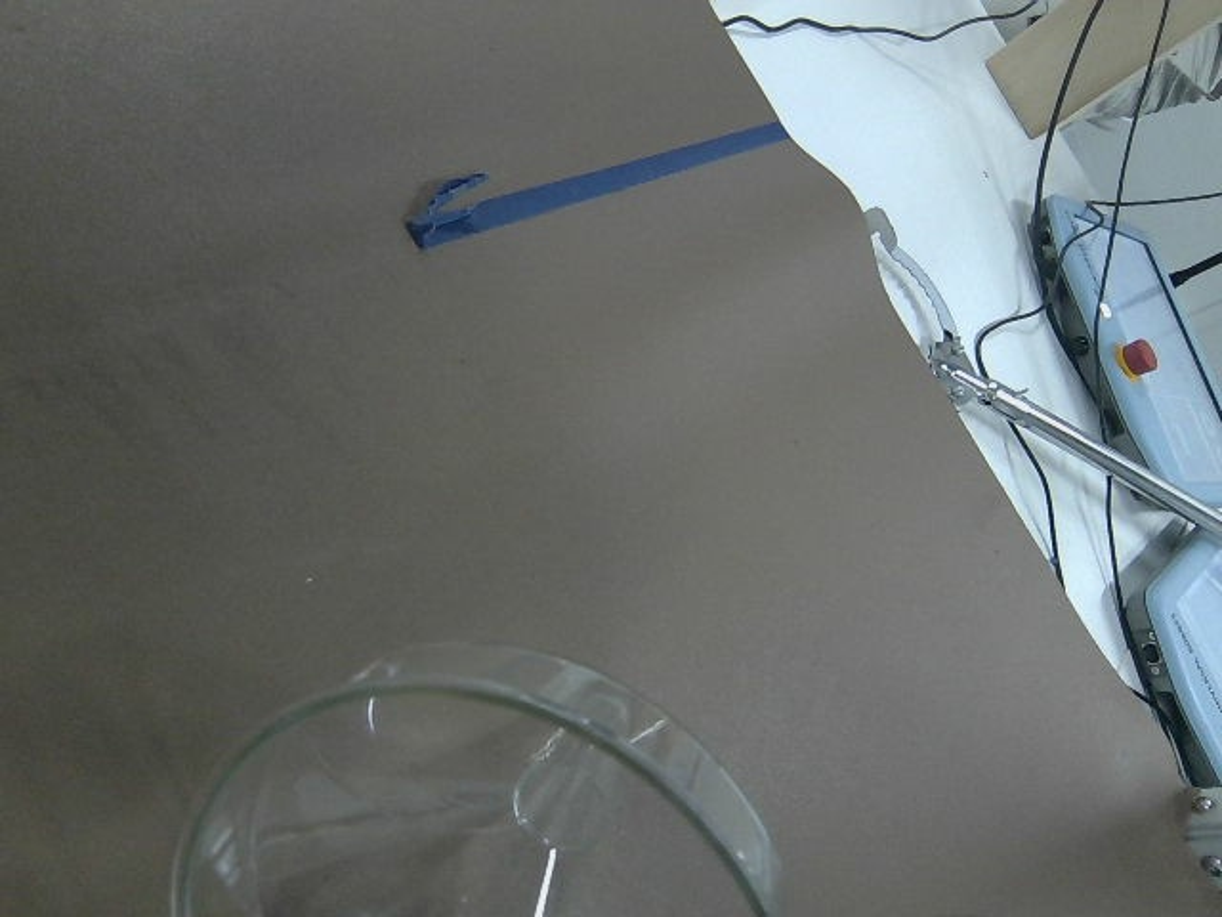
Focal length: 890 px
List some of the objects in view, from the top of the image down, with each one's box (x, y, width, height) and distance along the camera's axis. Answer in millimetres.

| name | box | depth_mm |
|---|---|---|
| wooden board | [987, 0, 235, 138] | 879 |
| blue tape strip | [407, 122, 382, 126] | 276 |
| metal clamp rod | [932, 353, 290, 184] | 602 |

